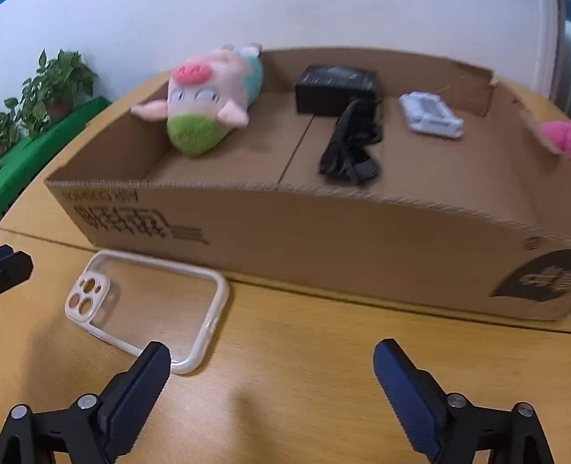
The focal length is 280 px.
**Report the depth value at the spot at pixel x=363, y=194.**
It's about 10.1 centimetres away.

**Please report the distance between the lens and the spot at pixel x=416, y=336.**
The camera is 14.4 centimetres from the spot at pixel x=416, y=336.

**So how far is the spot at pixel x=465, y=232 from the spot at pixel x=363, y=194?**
Around 4.6 centimetres, point to point.

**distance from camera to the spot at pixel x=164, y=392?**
The depth is 13.7 centimetres.

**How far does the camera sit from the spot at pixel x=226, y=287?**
I'd estimate 17.6 centimetres.

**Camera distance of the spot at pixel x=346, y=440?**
Around 11.0 centimetres.

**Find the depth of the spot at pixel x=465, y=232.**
The depth is 9.6 centimetres.

